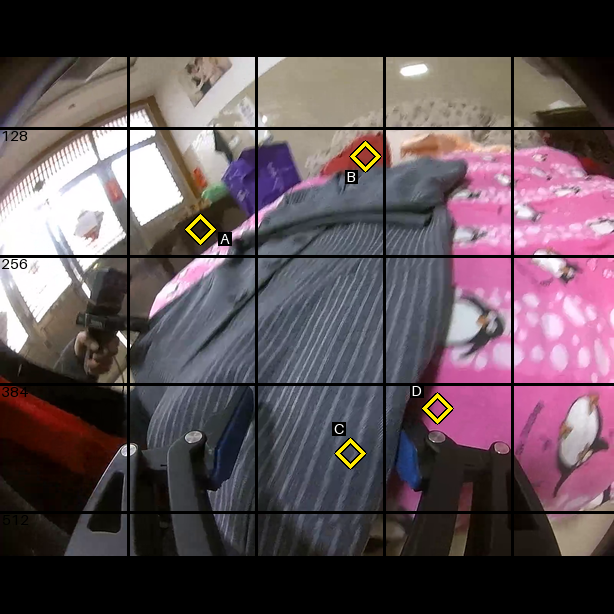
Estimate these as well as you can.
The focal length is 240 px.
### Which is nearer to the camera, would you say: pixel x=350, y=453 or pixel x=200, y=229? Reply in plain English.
Pixel x=350, y=453 and pixel x=200, y=229 differ in depth, and the closer of them is pixel x=350, y=453.

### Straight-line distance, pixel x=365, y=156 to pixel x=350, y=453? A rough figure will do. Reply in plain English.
Straight-line distance, pixel x=365, y=156 to pixel x=350, y=453: 116 cm.

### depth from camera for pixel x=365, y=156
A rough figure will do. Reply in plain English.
Pixel x=365, y=156 lies at roughly 85 cm from the camera.

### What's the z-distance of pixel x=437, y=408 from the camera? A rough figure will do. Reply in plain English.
The range from the camera to pixel x=437, y=408 is 9 cm.

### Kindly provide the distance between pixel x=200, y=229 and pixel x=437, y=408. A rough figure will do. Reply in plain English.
In the real scene, pixel x=200, y=229 and pixel x=437, y=408 are separated by 215 cm, point to point.

